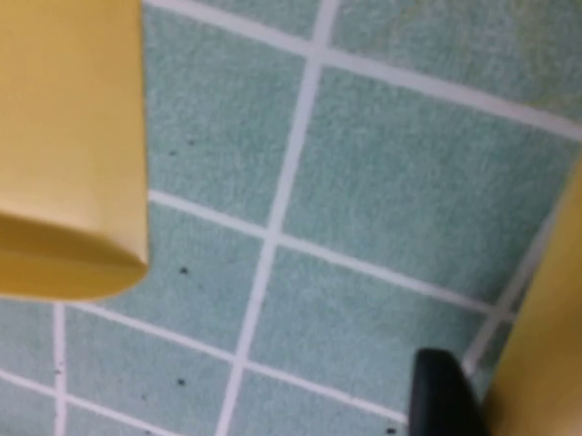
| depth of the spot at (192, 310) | 140 millimetres |
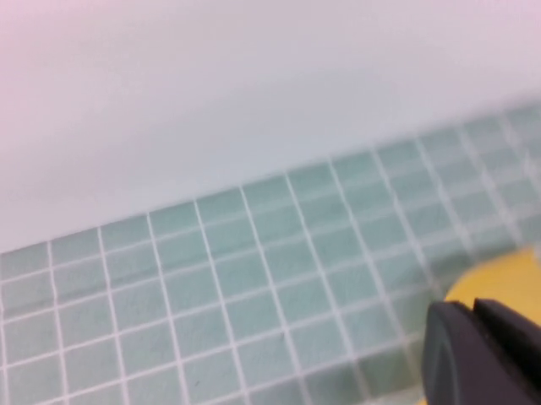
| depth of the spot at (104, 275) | 494 millimetres |
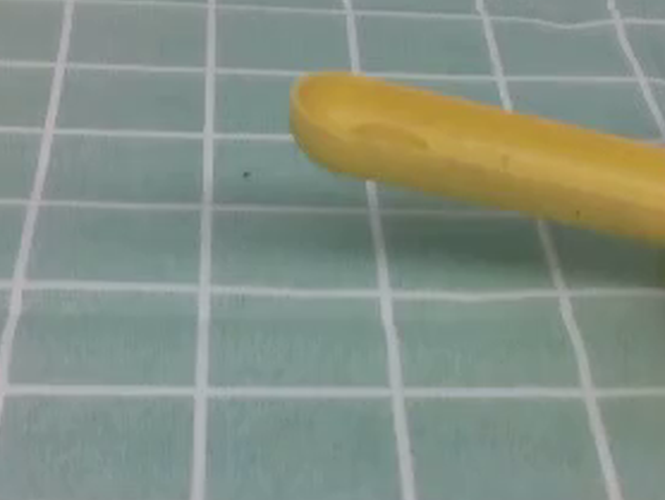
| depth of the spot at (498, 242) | 415 millimetres |
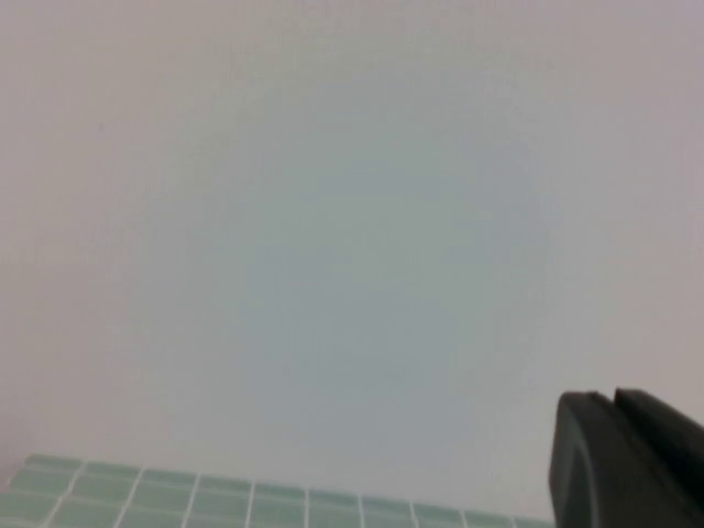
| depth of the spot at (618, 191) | 560 millimetres |
